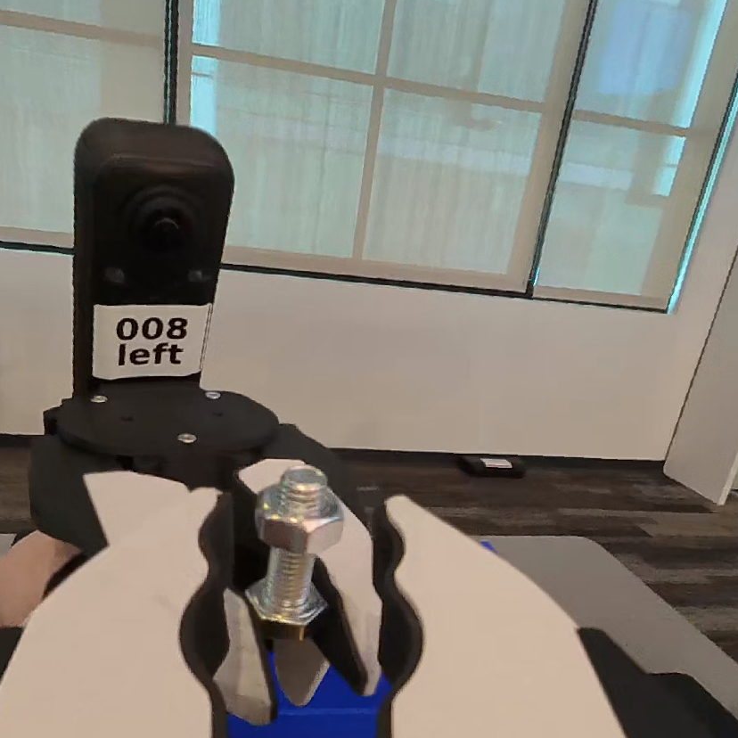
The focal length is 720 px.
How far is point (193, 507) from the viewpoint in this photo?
11.8 centimetres

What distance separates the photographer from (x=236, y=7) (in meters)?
2.813

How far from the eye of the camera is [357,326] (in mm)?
3104

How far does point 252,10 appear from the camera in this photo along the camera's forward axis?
283.2 centimetres

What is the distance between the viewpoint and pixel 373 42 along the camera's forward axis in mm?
2973

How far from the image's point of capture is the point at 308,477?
0.464ft

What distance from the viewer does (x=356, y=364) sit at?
3.137m

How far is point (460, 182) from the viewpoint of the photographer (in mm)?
3183

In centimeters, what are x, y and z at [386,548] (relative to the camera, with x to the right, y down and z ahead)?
(0.2, 3.1, 11.5)

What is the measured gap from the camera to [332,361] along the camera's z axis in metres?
3.103
